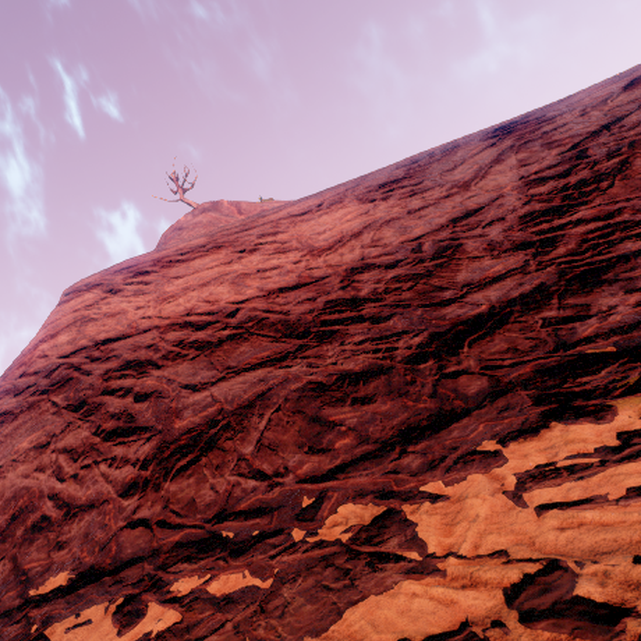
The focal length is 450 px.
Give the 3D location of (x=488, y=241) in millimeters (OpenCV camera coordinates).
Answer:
(2267, -1045, 6583)

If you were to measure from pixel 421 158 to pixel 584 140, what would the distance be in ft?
13.6

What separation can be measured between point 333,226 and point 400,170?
294cm

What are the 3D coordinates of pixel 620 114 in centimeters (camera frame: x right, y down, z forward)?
(494, -336, 844)

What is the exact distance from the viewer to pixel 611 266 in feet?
15.6

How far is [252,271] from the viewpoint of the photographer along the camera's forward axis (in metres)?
8.52

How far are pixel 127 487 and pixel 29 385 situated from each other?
3.77 m

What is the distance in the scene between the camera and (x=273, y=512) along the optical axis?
3102mm

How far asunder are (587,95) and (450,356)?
361 inches

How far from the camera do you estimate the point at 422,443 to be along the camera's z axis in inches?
128

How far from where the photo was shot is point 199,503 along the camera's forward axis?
3.50 metres

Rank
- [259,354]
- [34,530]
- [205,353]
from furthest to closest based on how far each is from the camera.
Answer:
[205,353] → [259,354] → [34,530]

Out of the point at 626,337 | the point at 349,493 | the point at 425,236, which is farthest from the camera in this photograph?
the point at 425,236

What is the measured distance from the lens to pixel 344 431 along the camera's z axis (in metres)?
3.74

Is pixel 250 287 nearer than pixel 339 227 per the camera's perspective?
Yes

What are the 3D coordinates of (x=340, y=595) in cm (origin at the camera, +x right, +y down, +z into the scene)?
(9, 131, 202)

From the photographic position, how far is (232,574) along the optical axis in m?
2.54

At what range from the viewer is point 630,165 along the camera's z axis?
6868 millimetres

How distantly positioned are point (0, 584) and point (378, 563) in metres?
3.49

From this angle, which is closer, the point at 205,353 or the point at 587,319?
the point at 587,319

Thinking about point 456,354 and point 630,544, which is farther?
point 456,354

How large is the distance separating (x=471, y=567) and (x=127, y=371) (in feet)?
17.4

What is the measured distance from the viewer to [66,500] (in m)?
4.11
